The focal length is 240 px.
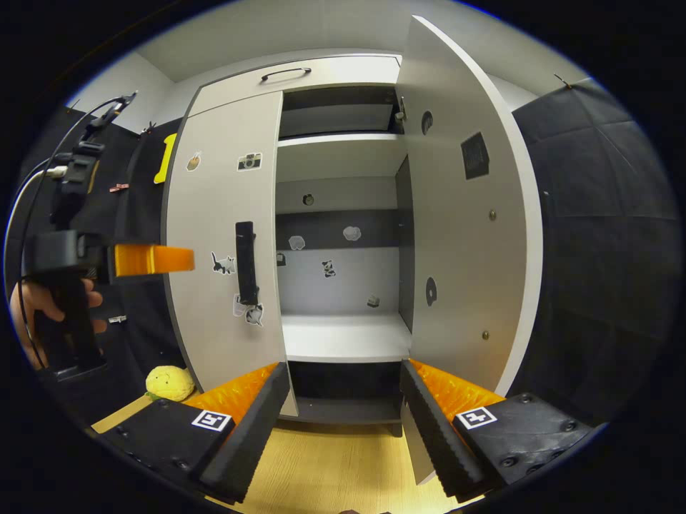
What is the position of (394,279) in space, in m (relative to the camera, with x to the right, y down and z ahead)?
(0.128, 0.063, 0.550)

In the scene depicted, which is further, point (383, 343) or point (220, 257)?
point (383, 343)

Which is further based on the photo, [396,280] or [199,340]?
[396,280]

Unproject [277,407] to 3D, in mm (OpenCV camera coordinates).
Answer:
(-41, 106, 109)

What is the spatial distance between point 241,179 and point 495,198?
0.303 meters

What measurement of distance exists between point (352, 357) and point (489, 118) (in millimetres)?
380

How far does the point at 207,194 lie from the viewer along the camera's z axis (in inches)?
11.37

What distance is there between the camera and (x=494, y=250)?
12.2 centimetres

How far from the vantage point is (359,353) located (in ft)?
1.148

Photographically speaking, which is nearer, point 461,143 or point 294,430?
point 461,143

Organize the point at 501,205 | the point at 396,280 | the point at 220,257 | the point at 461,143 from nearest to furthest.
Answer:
the point at 501,205, the point at 461,143, the point at 220,257, the point at 396,280

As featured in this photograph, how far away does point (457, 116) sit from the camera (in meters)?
0.133

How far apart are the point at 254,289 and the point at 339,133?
1.755 feet

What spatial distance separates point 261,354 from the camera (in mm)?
304

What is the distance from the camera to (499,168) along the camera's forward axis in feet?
0.336

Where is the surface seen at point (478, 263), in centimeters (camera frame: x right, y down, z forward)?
(9.7, 0.5, 14.3)

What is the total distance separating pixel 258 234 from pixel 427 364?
0.288 m

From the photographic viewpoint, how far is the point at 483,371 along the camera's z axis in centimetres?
11.8

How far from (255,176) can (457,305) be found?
29.8 cm

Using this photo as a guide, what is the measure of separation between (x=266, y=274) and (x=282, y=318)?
266mm

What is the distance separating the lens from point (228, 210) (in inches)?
11.28

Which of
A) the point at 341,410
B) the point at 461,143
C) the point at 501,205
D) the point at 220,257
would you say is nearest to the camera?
the point at 501,205

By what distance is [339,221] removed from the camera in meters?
0.553
